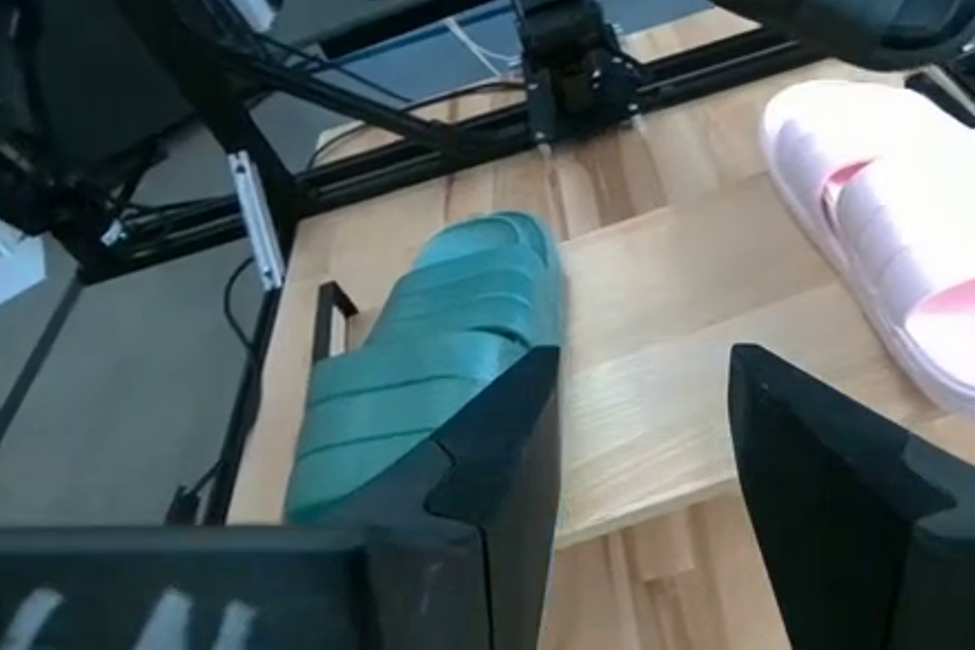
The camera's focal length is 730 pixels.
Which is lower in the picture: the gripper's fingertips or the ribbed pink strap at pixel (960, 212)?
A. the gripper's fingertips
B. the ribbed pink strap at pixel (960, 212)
A
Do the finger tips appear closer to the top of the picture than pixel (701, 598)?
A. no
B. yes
B
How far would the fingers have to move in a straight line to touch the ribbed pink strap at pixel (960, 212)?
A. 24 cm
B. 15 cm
A
